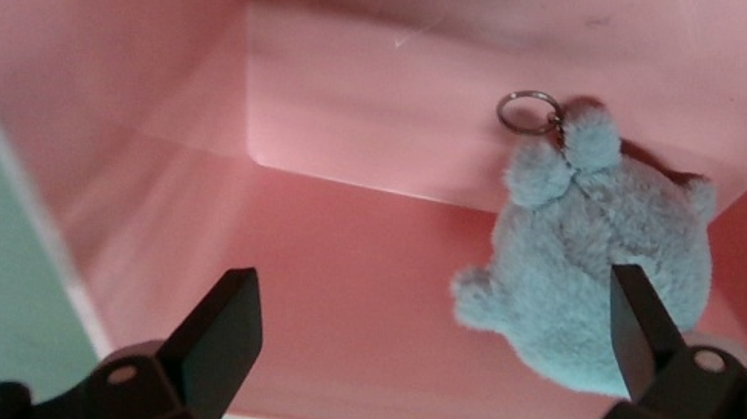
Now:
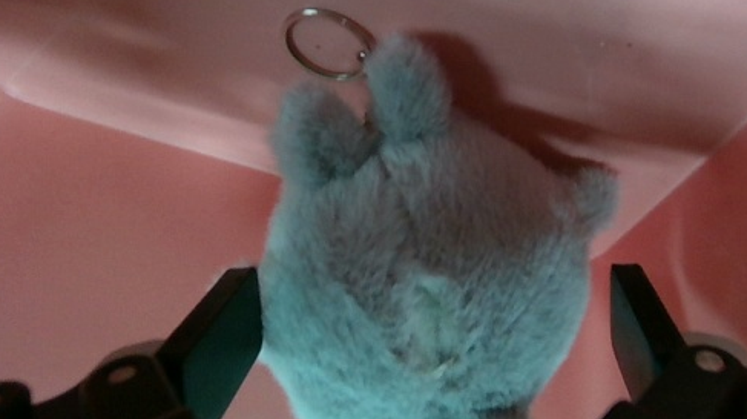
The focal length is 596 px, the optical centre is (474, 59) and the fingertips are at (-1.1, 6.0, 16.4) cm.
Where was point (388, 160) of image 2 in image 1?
[585, 186]
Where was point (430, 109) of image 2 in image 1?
[611, 151]
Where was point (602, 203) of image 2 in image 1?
[706, 202]
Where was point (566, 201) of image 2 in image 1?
[689, 203]
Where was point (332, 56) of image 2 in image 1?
[529, 119]
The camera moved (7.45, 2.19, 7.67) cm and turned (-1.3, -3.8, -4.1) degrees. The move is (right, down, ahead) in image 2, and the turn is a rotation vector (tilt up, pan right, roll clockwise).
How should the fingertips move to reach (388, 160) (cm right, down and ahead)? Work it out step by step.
Match in image 1: (585, 186)
Lens distortion: small
Without the rotation = (585, 186) rotated by (1.3, 3.8, 4.1) degrees = (617, 183)
Parallax in x = 617 - 388 = 229 px
Pixels from centre = 617 - 474 = 143 px
Depth = (focal length × move right - pixels from centre × move ahead) / parallax = (596 × 7.45 - 143 × 7.67) / 229 = (4440.2 - 1096.81) / 229 = 3343.39 / 229 = 14.6 cm
Right of the camera = (x - centre x) × depth / focal length = (388 - 474) × 14.6 / 596 = -2.1 cm
Down from the camera = (y - centre y) × depth / focal length = (160 - 59) × 14.6 / 596 = 2.5 cm
From the fingertips = (right, down, depth) - fingertips = (-2.1, 2.5, 14.6) - (-1.1, 6.0, 16.4) = (-1.0, -3.5, -1.8) cm
Between the fingers? no
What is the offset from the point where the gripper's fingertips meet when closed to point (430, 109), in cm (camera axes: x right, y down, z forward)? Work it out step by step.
Match in image 1: (611, 151)
Lens distortion: small
Without the rotation = (611, 151) rotated by (1.3, 3.8, 4.1) degrees = (646, 150)
Parallax in x = 646 - 430 = 216 px
Pixels from centre = 646 - 474 = 172 px
Depth = (focal length × move right - pixels from centre × move ahead) / parallax = (596 × 7.45 - 172 × 7.67) / 216 = (4440.2 - 1319.24) / 216 = 3120.96 / 216 = 14.4 cm
Right of the camera = (x - centre x) × depth / focal length = (430 - 474) × 14.4 / 596 = -1.1 cm
Down from the camera = (y - centre y) × depth / focal length = (109 - 59) × 14.4 / 596 = 1.2 cm
From the fingertips = (right, down, depth) - fingertips = (-1.1, 1.2, 14.4) - (-1.1, 6.0, 16.4) = (0.0, -4.8, -2.0) cm
Between the fingers? no
